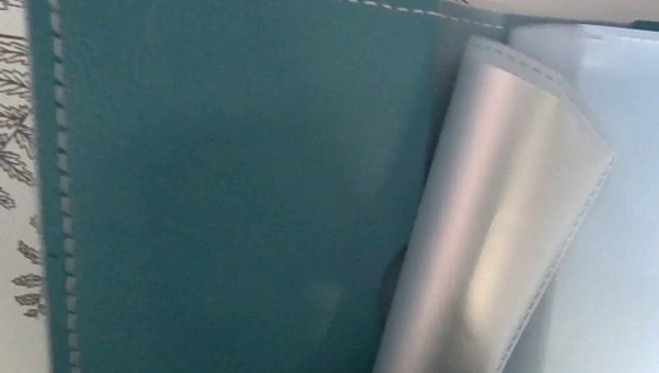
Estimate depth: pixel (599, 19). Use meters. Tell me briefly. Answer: 0.106 m from the camera.
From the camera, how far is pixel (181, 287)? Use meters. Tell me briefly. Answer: Approximately 0.090 m.
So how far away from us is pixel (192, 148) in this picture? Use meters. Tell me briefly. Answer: Looks like 0.086 m.
